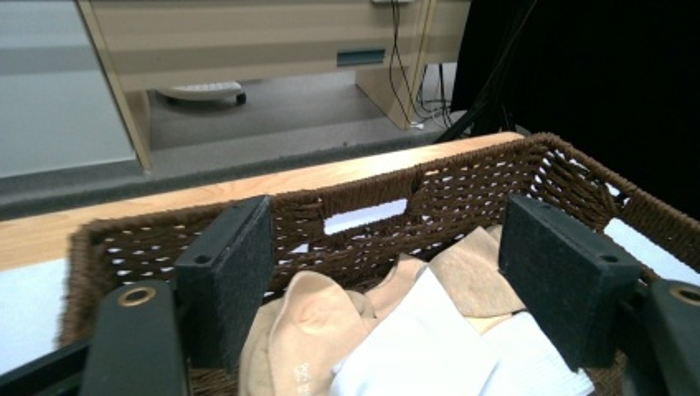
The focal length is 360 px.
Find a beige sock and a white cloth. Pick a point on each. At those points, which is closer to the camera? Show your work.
Beige sock: pixel (464, 266), depth ≈ 32.7 cm
White cloth: pixel (423, 355), depth ≈ 25.3 cm
Compare the depths: 25.3 < 32.7
Closer: white cloth
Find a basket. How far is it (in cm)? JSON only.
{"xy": [456, 188], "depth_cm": 32.1}
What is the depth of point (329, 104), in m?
1.96
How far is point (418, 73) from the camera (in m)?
1.65
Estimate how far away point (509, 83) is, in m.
1.41
